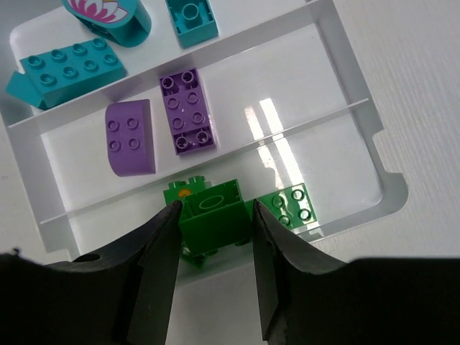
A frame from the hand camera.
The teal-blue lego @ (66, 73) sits 159 millimeters from the gripper's fingertips.
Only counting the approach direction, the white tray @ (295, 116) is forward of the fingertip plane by 101 millimeters.
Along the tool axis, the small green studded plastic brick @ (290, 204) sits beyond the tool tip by 41 millimeters.
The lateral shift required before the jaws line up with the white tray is 58 millimeters right.
